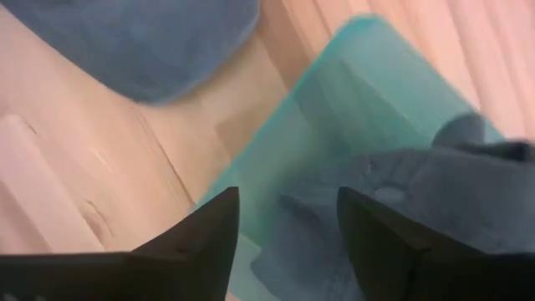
[request] To remove the grey hat seen at (426, 201) from the shot by discarding one half, right or left, which half goes?
[reply] right
[request] The grey hat seen at (426, 201) gets reached by a sideways scan starting at the image centre if the scan goes which way, left or right?
[reply] right
